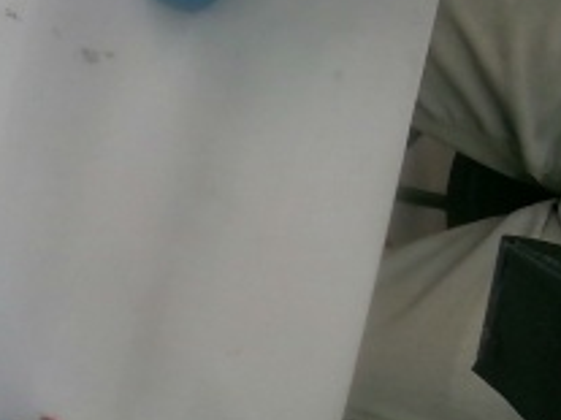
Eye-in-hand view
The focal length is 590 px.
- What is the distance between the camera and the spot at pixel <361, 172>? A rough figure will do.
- 31 cm
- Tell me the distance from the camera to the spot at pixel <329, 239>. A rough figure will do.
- 30 cm
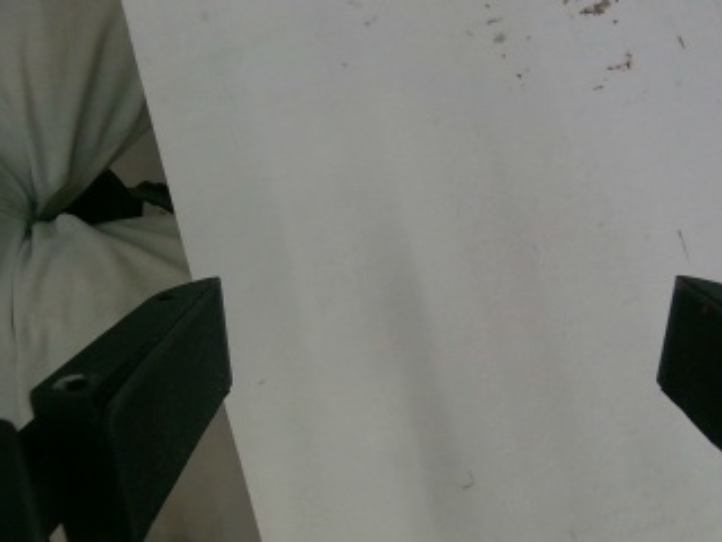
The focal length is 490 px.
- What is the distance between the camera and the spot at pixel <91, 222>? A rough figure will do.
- 49 cm
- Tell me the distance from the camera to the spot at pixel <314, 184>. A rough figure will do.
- 25 cm
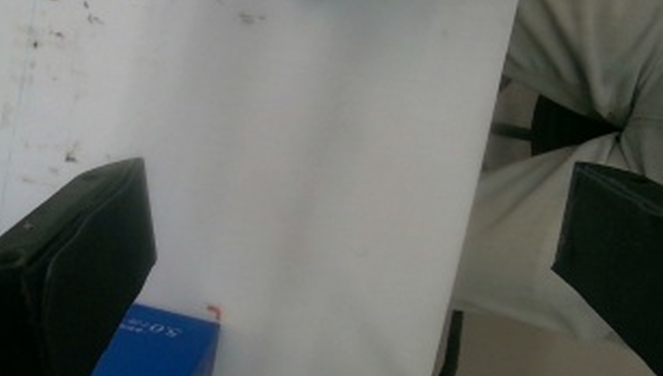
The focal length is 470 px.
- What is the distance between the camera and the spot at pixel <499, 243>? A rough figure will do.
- 44 cm
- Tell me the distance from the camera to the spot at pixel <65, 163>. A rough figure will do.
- 29 cm
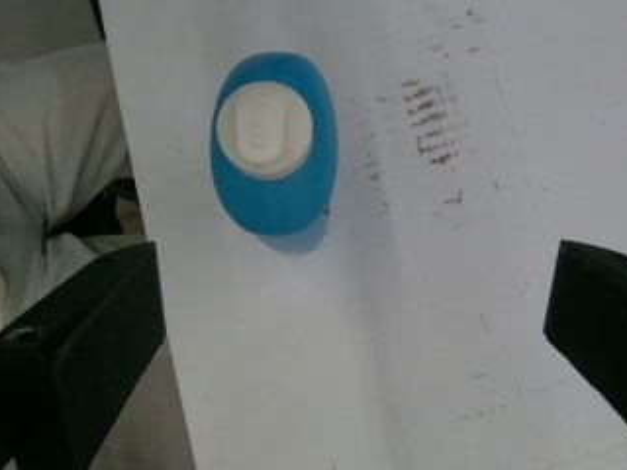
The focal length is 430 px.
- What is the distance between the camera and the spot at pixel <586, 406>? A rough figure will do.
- 32 cm
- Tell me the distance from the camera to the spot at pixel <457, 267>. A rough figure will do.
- 33 cm
